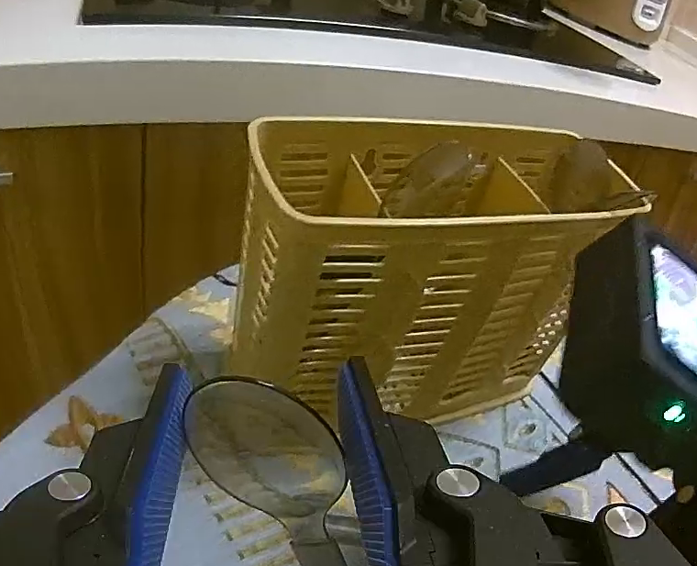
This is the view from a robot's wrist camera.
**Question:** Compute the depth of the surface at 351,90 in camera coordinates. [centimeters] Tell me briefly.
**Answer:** I'd estimate 42.5 cm.

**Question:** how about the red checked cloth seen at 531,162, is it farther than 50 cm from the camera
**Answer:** No red checked cloth in view, so I can't say.

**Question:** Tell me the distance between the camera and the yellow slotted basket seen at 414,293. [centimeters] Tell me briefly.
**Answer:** 22.2 cm, roughly.

